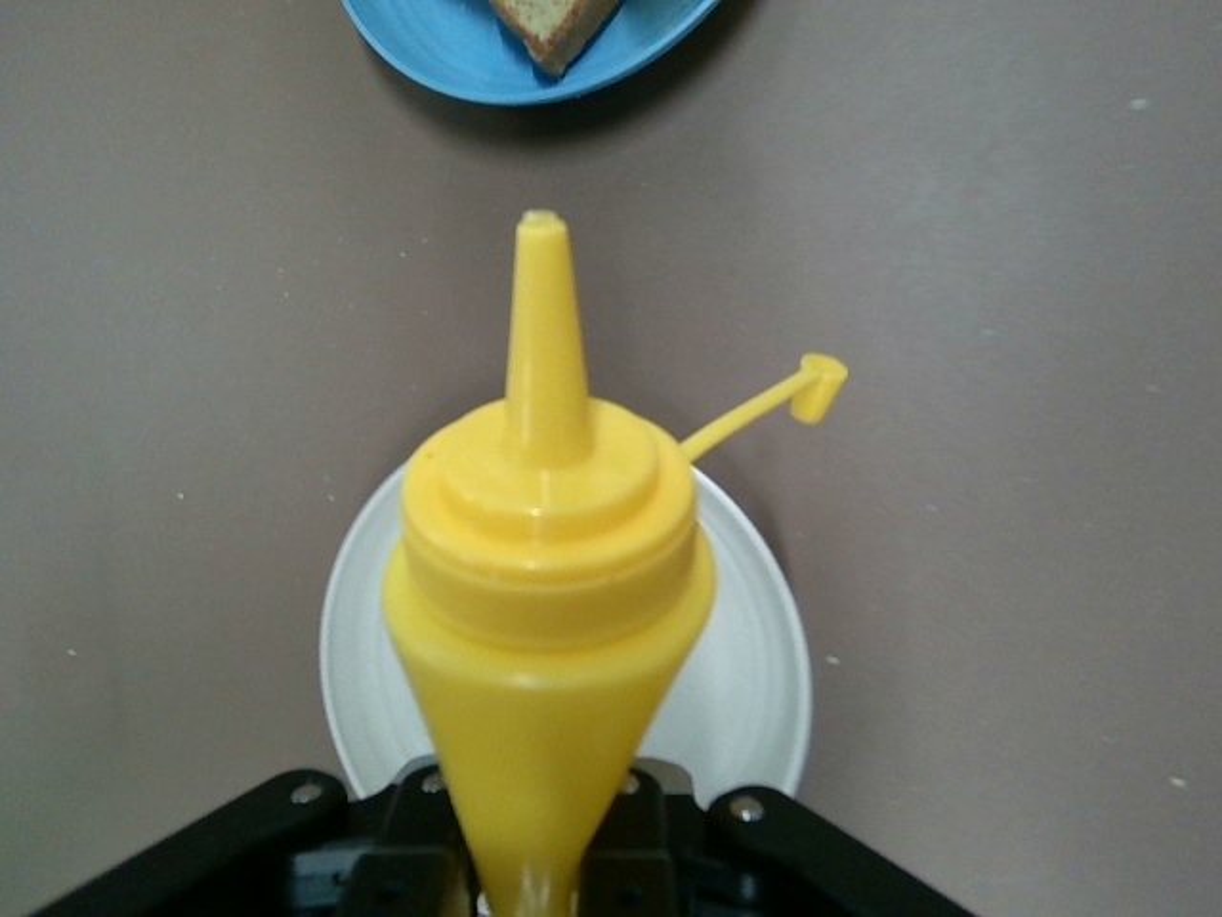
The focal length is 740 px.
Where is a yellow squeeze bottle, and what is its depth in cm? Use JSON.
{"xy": [548, 583], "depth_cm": 8.8}
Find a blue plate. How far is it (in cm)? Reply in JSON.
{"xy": [451, 46], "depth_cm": 32.4}
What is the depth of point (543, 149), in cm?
31.7
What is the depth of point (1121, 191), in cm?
25.5
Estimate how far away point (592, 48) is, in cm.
30.6
